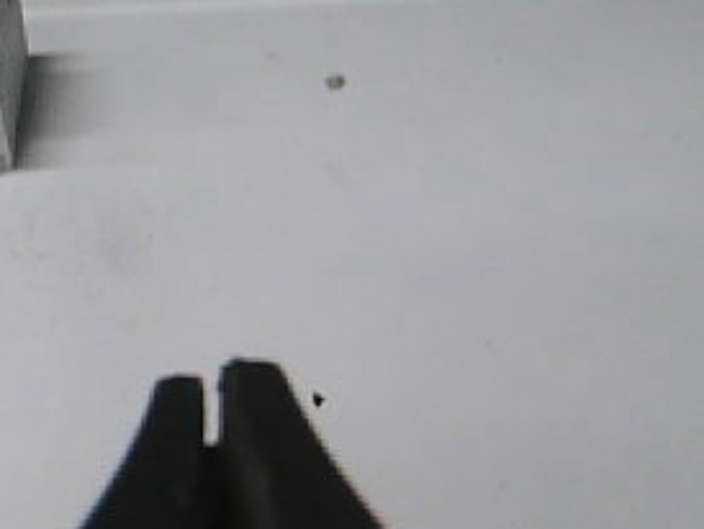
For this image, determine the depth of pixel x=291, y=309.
The depth is 43.1 cm.

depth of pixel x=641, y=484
Somewhere near 38.7 cm.

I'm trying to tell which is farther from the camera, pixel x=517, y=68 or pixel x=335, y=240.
Pixel x=517, y=68, by depth.

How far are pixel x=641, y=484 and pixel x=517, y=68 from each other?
About 20.9 cm.

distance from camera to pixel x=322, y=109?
Looks like 51.4 cm.

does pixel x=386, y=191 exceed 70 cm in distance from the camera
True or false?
False.

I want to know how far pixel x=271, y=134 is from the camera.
Depth: 50.1 cm.

